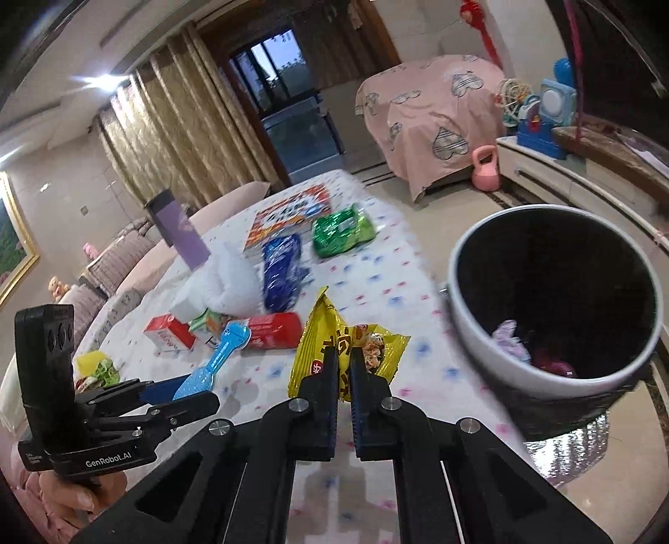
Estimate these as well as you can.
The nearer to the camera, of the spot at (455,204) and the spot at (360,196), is the spot at (360,196).
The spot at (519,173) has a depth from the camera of 912 millimeters.
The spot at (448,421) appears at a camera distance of 138 millimeters.
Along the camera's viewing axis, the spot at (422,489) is 44 millimeters out.
